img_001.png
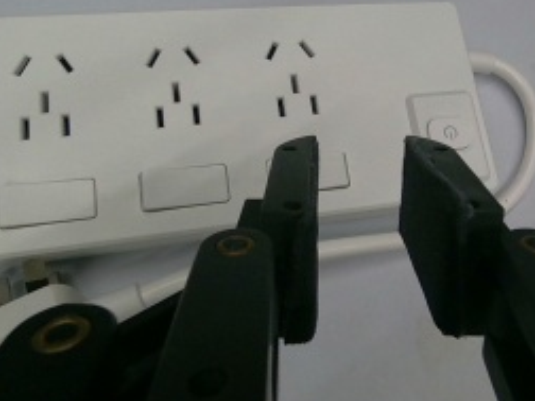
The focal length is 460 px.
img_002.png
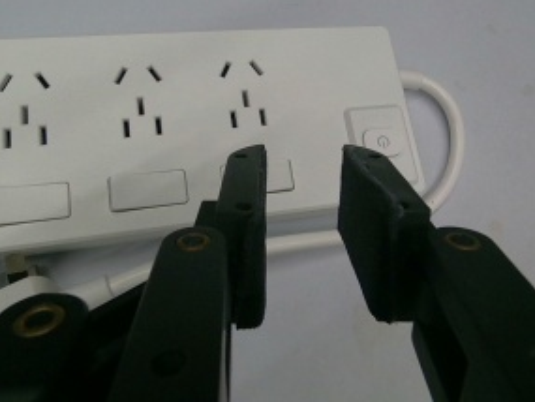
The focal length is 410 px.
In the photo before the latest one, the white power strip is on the left.
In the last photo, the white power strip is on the left.
